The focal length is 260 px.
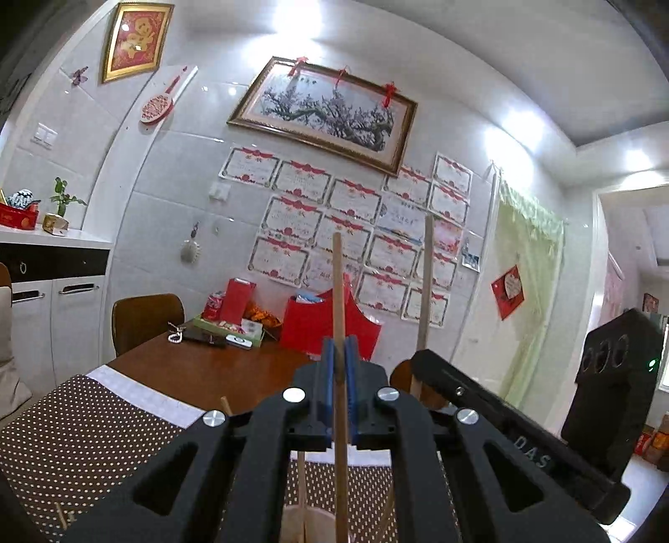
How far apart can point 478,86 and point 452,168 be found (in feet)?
2.52

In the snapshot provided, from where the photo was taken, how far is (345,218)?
1.25 metres

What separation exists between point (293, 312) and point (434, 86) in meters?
1.72

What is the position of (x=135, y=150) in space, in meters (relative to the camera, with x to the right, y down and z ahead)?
(-1.172, -0.755, 1.010)

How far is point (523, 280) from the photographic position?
161.0 centimetres

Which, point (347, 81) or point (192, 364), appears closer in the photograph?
point (192, 364)

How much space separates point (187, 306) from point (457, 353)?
153.8 cm

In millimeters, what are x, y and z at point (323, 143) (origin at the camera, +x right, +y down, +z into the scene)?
(-66, -707, 1204)

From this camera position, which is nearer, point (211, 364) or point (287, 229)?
point (211, 364)

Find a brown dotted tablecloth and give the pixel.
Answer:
[79,439]

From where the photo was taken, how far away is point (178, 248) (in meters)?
1.12

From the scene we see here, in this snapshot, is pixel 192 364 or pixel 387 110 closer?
pixel 192 364

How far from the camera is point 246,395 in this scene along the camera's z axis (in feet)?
1.83

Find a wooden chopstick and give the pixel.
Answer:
(338, 284)

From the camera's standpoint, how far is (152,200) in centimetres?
107.9

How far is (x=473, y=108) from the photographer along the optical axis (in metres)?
1.37

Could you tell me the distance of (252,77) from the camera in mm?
1120

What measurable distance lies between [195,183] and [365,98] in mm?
1064

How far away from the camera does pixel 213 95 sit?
1091mm
